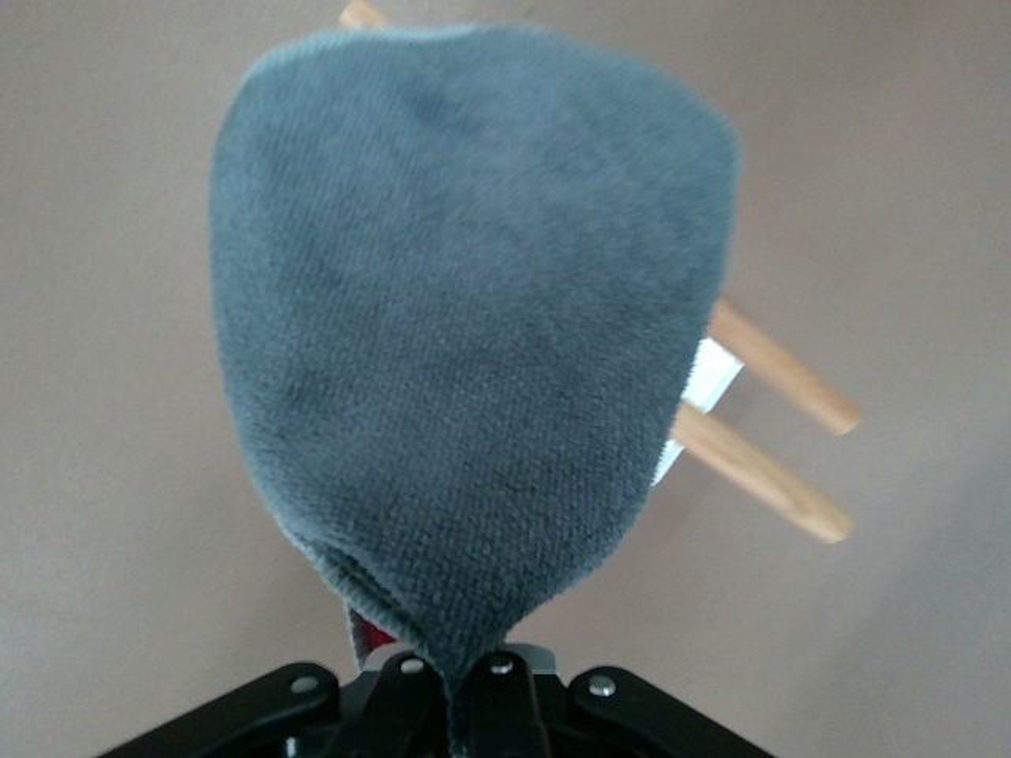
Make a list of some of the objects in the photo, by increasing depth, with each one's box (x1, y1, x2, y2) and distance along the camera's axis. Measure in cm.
- red object: [360, 617, 397, 654], 14.4 cm
- wooden stick: [671, 403, 851, 543], 20.0 cm
- wooden stick: [709, 300, 859, 434], 23.3 cm

